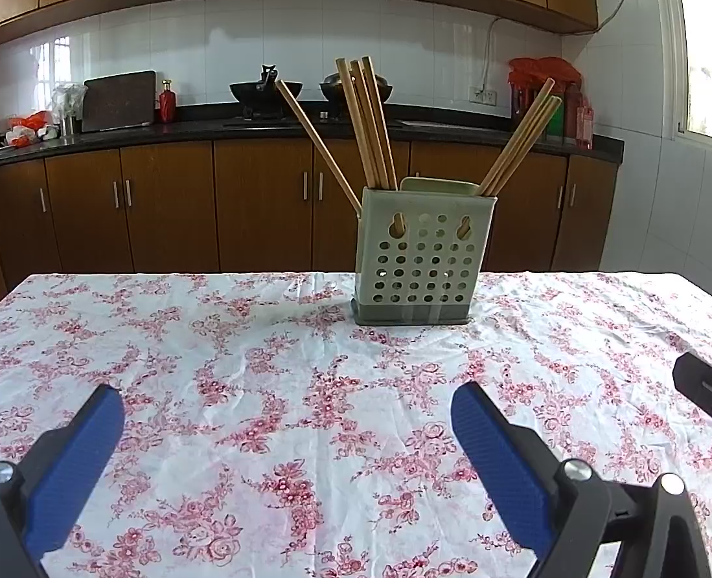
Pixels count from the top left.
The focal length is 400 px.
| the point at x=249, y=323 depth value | 40.4 cm |
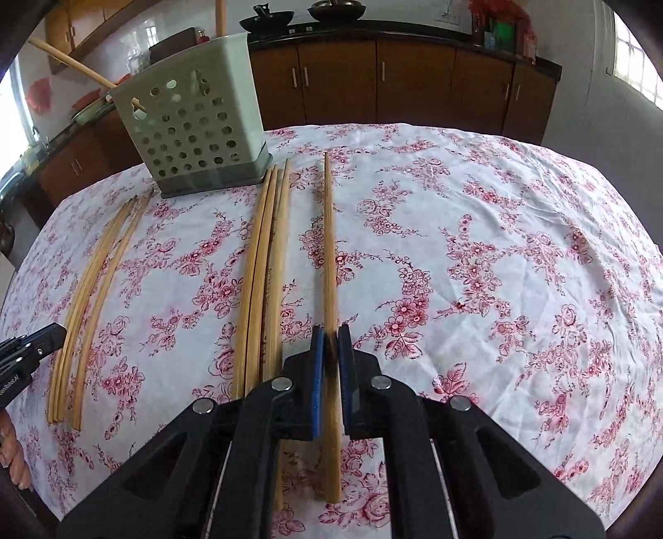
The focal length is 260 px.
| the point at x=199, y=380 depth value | 12.0 cm |
